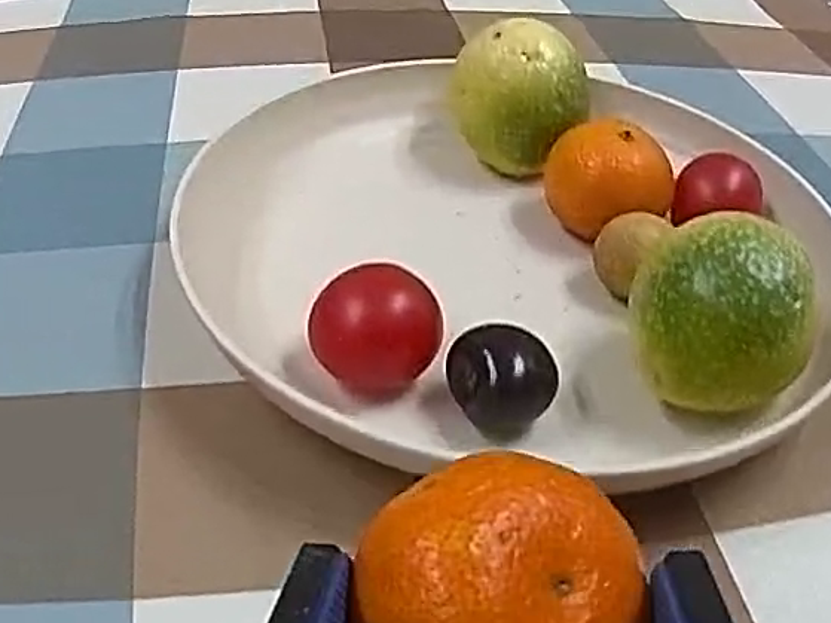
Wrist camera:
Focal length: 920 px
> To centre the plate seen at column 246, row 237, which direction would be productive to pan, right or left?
left
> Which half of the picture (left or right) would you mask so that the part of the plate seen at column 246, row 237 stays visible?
right
